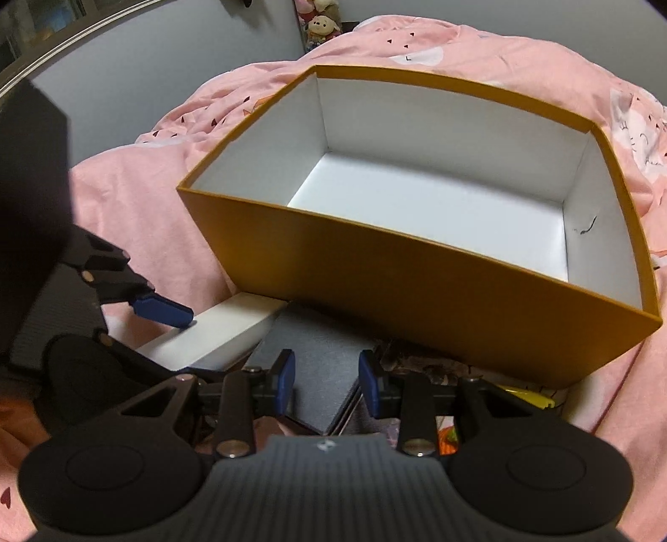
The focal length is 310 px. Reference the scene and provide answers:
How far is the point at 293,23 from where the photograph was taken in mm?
1590

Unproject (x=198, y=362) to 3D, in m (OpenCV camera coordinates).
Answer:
(-0.087, 0.058, 0.183)

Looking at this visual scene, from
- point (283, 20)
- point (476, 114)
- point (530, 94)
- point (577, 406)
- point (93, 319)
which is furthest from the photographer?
point (283, 20)

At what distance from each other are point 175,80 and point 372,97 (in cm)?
133.7

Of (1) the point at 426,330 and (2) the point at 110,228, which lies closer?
(1) the point at 426,330

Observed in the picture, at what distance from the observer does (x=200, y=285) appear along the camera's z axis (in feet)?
0.800

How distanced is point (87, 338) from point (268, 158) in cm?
22.4

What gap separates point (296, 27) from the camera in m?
1.633

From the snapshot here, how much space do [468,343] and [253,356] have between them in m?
0.144

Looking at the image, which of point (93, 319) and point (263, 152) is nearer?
point (93, 319)

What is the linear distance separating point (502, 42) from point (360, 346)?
1.983 ft

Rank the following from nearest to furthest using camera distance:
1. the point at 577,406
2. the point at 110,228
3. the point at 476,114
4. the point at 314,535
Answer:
the point at 314,535 → the point at 577,406 → the point at 110,228 → the point at 476,114

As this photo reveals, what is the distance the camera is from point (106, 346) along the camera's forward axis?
0.112m

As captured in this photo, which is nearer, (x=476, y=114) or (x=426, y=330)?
(x=426, y=330)

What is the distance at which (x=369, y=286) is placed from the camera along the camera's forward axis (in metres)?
0.183

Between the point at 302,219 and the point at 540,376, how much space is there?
194mm

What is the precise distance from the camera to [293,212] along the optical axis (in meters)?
0.156

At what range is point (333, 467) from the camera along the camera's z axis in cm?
5.0

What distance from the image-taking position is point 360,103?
31.2 centimetres

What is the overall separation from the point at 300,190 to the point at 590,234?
0.974 feet

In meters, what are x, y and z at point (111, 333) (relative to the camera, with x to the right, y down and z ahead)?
(-0.173, 0.047, 0.198)

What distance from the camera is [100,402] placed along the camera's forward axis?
87 mm

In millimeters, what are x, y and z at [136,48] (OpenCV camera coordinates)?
(-821, -953, 886)
